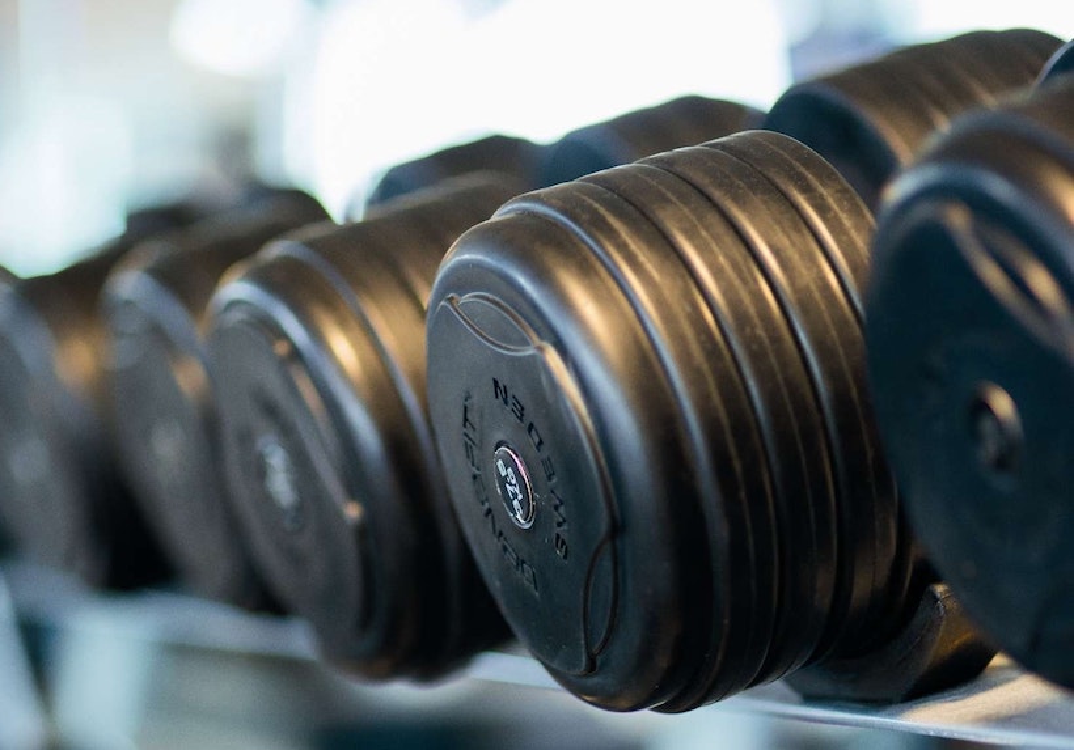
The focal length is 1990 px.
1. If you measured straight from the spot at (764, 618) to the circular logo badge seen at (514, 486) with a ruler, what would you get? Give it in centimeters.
9.1 centimetres
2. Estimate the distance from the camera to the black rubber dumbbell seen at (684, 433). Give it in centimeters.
57.9 centimetres
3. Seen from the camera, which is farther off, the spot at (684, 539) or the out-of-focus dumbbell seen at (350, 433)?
The out-of-focus dumbbell seen at (350, 433)
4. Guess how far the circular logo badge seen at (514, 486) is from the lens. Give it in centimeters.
63.0 centimetres
